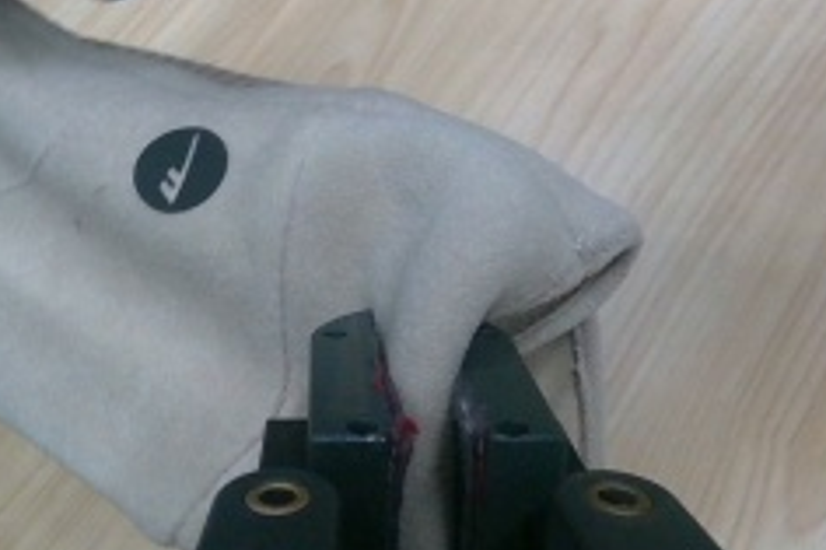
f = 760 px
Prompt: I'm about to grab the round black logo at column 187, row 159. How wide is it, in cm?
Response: Looks like 1.7 centimeters.

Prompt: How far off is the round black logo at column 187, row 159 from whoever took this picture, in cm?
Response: The depth is 13.3 centimeters.

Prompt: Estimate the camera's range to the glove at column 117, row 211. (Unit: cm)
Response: Its depth is about 13.4 centimeters.

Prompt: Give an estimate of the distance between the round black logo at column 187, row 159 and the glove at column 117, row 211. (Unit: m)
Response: About 0.015 meters apart.

